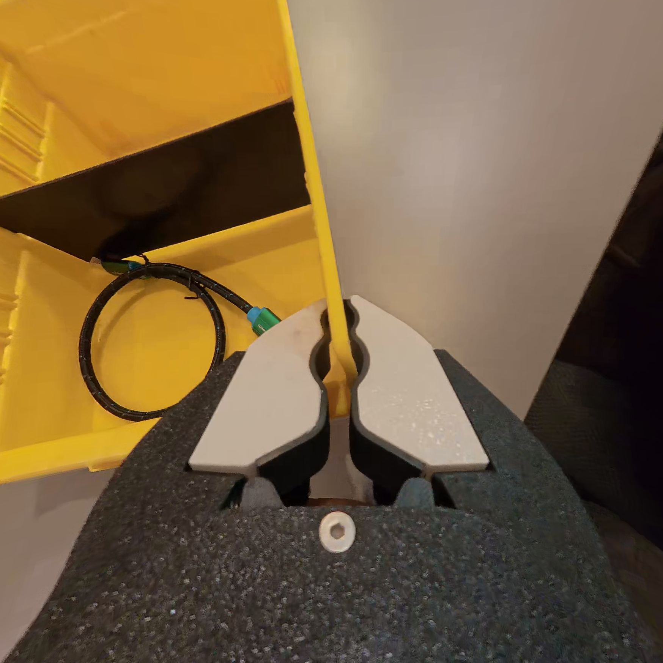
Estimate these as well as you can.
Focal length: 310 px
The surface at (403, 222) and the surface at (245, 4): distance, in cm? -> 18.9 cm
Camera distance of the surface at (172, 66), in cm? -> 23.9 cm
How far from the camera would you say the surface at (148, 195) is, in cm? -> 19.0 cm
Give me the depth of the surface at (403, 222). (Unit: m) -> 0.213 m
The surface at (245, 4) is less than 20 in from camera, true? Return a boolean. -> true
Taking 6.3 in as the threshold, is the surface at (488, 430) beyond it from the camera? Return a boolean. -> false
